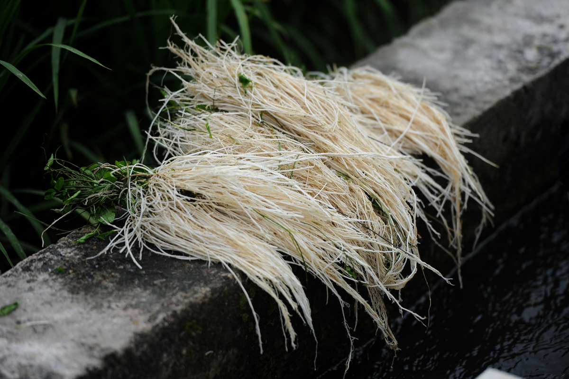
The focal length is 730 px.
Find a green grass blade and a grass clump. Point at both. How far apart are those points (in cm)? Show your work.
Green grass blade: pixel (57, 56), depth ≈ 89.5 cm
Grass clump: pixel (287, 177), depth ≈ 73.6 cm
Gap in the image plane ≈ 32.0 cm
Depth gap = 89.5 − 73.6 = 15.9 cm
Total distance = √(gap in the image plane² + depth gap²) = √(32.0² + 15.9²) = 35.7 cm
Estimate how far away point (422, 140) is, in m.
0.904
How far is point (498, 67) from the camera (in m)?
1.118
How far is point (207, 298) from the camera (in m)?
0.672
